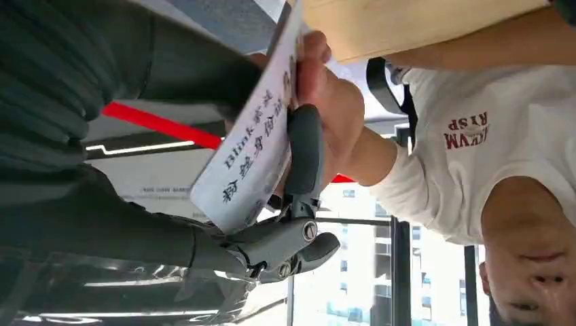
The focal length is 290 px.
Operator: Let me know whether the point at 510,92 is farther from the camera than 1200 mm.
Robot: No
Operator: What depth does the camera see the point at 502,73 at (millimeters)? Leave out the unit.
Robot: 583
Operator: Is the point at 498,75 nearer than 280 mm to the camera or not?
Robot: No
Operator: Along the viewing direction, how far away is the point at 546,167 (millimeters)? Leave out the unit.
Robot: 521
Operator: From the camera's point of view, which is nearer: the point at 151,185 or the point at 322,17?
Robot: point at 322,17
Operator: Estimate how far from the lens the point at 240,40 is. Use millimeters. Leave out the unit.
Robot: 1647
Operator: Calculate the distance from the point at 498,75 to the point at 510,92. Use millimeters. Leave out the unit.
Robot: 43
